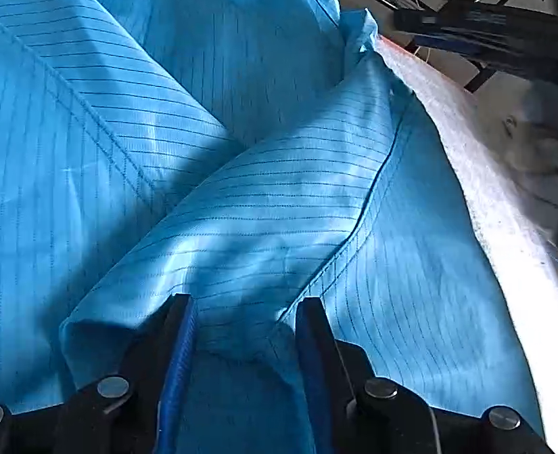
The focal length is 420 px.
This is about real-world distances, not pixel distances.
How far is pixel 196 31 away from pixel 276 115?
0.066 m

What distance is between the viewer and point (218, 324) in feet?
0.411

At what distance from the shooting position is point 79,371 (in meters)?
0.097

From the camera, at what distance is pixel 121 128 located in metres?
0.137

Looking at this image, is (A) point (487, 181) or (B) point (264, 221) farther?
(A) point (487, 181)

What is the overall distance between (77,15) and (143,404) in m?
0.148

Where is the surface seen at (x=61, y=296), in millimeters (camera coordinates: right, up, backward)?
(-61, -20, -105)

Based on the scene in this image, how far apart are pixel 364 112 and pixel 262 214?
0.313 feet

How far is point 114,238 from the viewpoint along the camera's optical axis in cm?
12.3

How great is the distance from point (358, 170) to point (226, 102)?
0.071 meters

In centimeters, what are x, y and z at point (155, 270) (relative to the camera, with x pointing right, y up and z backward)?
(-3.4, -1.2, -11.3)

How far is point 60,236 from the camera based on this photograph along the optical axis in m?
0.112

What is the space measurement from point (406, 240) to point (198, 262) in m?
0.104

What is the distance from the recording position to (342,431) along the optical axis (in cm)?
7.2

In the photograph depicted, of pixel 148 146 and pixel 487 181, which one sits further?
pixel 487 181

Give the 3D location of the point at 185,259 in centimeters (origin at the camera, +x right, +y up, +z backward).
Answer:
(-2.7, -1.0, -12.0)

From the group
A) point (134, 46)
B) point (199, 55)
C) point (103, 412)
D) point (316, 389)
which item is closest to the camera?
point (103, 412)

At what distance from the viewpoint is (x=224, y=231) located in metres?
0.131

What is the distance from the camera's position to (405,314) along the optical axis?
16.8 cm

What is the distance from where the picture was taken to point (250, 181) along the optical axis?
143 mm

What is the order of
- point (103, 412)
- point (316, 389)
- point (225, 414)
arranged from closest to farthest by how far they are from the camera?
1. point (103, 412)
2. point (316, 389)
3. point (225, 414)

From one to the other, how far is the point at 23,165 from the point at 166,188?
0.164ft
